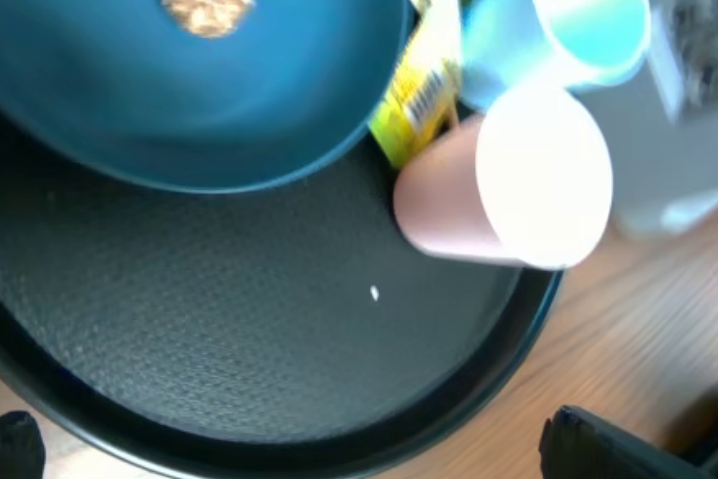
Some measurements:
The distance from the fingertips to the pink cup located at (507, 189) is 17.3 cm.
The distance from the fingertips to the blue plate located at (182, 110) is 19.2 cm.
